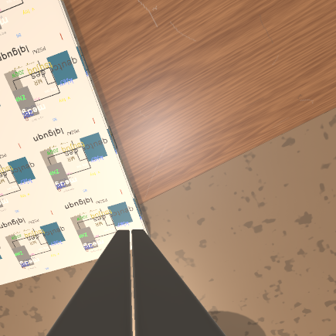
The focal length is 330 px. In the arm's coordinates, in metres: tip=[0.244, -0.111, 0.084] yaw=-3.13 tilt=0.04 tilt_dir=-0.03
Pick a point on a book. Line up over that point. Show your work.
Book: pixel (4, 126)
Spot straight below the gripper: (132, 165)
Error right in the image ≈ -0.086 m
Error up in the image ≈ 0.035 m
Image right, in the arm's axes = (cos(yaw), sin(yaw)) = (cos(-3.13), sin(-3.13)) = (-1.000, -0.012)
Image up, in the arm's axes = (-sin(yaw), cos(yaw)) = (0.012, -1.000)
Move = error right * image right + error up * image up = -0.086 * (-1.000, -0.012) + 0.035 * (0.012, -1.000) = (0.086, -0.034) m
Target = tip + move = (0.244, -0.111) + (0.086, -0.034) = (0.330, -0.145) m
Length of the move = sqrt(0.086^2 + (-0.034)^2) = 0.092 m
Lined up to begin with (within 0.02 m)? 0.092 >= 0.02, so no
